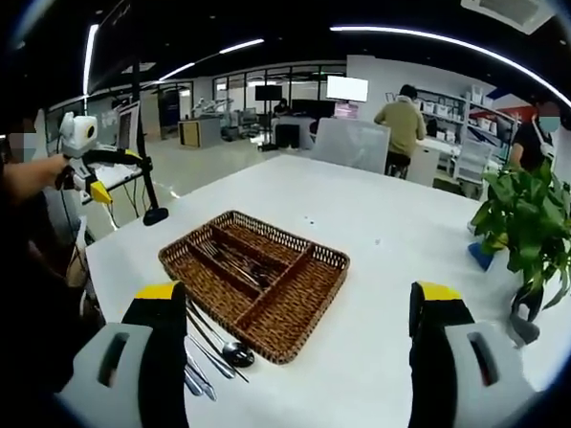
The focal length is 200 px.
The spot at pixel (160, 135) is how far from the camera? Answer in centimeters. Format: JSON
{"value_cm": 525.7}

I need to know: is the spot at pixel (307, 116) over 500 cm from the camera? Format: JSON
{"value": false}

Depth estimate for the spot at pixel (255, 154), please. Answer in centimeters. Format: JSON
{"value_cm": 411.1}

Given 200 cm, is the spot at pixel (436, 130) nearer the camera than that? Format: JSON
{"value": false}

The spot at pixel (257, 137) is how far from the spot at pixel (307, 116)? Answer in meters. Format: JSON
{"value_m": 1.756}

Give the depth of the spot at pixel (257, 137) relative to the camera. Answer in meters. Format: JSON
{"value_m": 5.422}

